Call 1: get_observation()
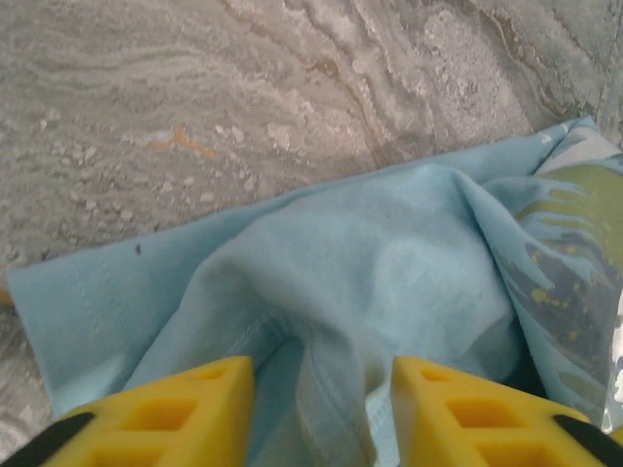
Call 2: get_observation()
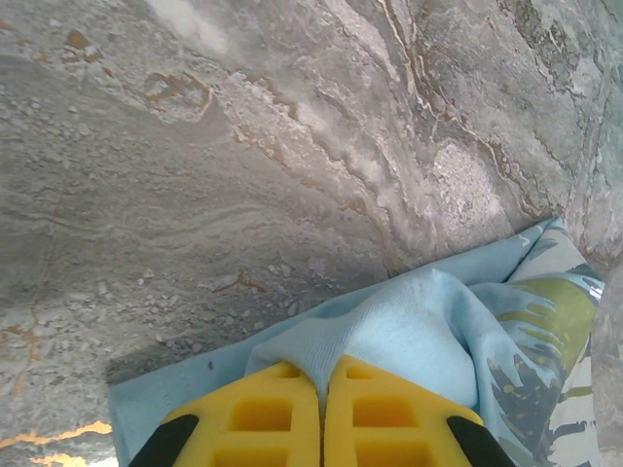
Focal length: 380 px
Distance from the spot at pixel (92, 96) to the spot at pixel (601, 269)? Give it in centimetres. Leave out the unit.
41.6
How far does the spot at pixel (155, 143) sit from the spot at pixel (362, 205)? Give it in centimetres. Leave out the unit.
9.1
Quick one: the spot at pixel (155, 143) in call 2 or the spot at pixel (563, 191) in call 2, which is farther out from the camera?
spot at pixel (563, 191) in call 2
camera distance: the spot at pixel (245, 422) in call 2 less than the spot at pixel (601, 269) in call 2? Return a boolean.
true
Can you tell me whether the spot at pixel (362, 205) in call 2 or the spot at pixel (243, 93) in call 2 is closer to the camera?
spot at pixel (243, 93) in call 2
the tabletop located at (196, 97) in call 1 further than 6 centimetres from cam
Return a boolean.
true
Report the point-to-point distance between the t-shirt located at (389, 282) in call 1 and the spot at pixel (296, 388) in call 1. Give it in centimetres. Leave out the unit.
4.1
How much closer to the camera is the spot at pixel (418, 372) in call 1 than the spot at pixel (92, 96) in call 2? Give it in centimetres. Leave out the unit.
3.1
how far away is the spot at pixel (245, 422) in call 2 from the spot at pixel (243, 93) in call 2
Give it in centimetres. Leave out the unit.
11.0
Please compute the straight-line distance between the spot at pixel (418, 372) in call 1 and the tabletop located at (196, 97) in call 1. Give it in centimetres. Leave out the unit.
10.2
